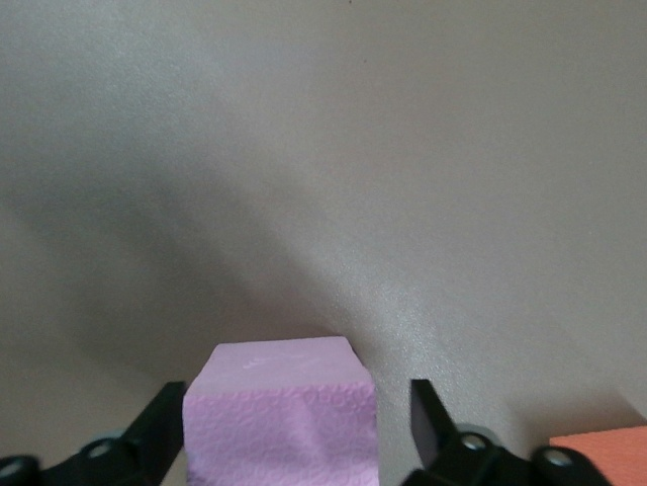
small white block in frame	No.
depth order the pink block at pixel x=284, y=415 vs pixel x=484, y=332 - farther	Pixel x=484, y=332.
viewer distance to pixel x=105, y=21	7 in.
